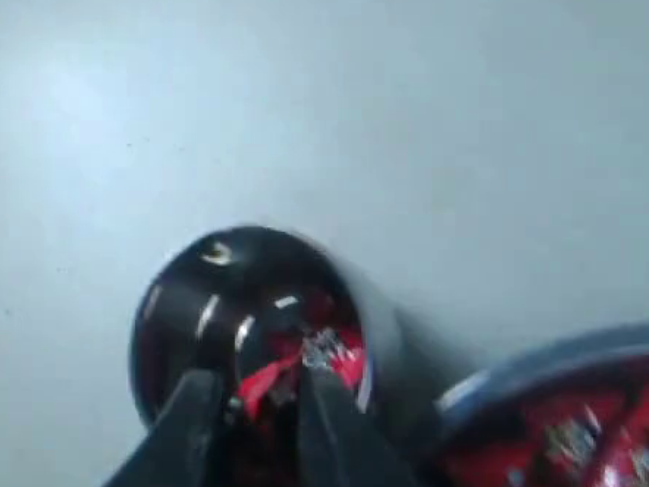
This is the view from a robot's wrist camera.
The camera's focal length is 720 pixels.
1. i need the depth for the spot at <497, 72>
26.8 centimeters.
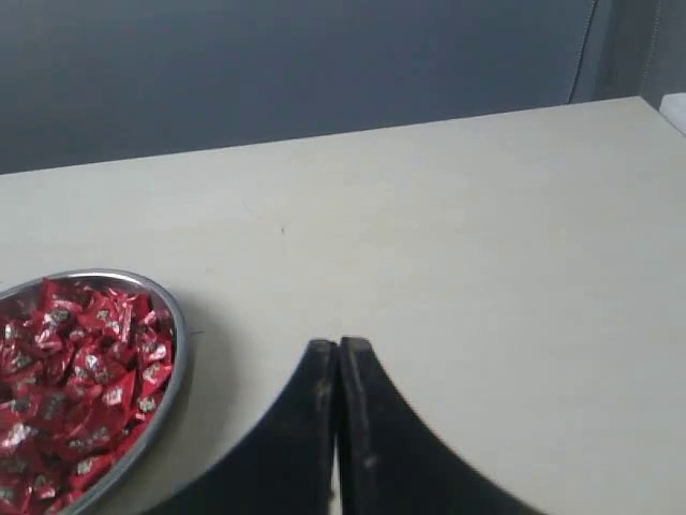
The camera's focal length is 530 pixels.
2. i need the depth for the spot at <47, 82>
83.2 centimeters.
